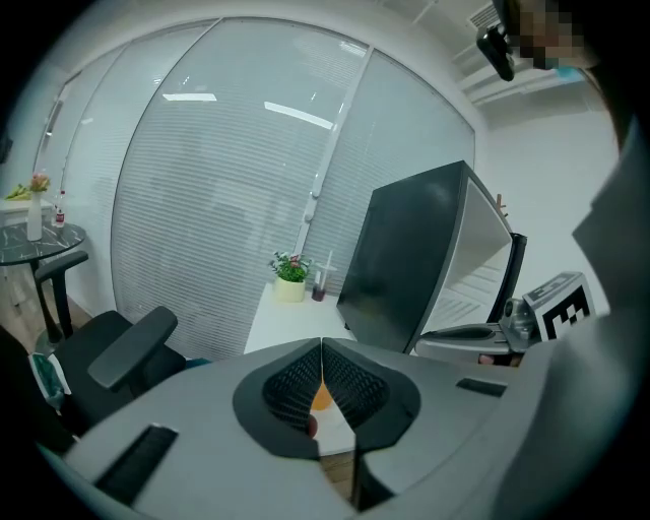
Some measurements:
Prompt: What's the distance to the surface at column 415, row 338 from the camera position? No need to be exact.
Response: about 0.24 metres

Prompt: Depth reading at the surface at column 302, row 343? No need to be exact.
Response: about 0.09 metres

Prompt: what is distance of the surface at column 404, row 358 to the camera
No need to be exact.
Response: about 0.06 metres

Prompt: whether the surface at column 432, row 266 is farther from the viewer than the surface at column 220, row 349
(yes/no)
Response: no

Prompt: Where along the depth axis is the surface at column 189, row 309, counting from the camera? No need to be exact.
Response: about 0.61 metres

